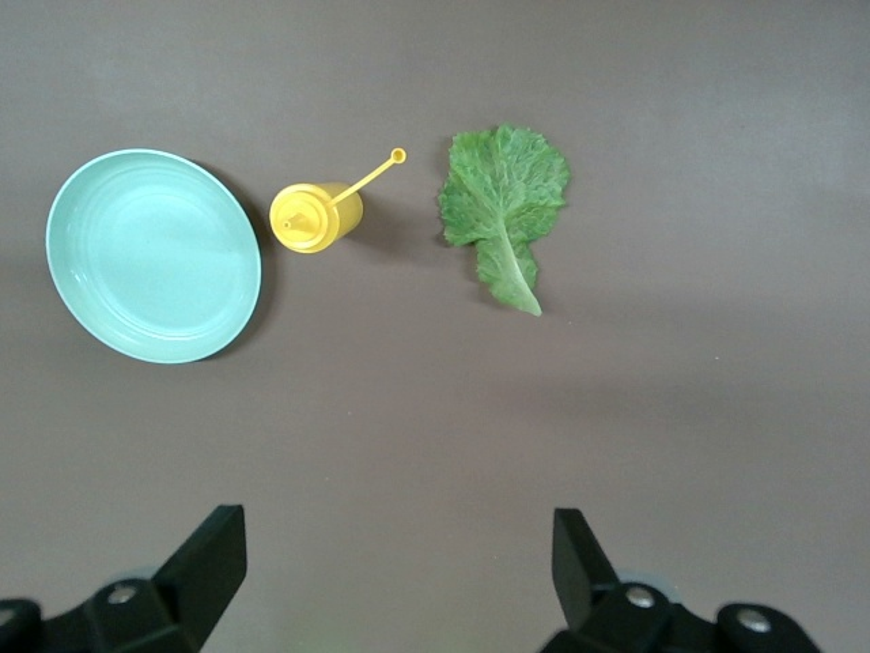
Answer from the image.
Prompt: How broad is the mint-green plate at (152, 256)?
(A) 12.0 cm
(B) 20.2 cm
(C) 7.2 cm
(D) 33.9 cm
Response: (B)

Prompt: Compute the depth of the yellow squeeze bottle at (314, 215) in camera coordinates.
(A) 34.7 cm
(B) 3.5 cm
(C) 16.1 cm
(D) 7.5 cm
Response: (A)

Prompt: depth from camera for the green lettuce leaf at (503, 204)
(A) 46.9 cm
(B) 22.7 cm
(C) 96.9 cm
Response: (A)

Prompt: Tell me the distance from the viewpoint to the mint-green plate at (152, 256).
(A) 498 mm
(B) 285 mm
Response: (A)

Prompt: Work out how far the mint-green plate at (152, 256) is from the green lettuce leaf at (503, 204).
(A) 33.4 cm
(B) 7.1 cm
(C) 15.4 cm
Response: (A)

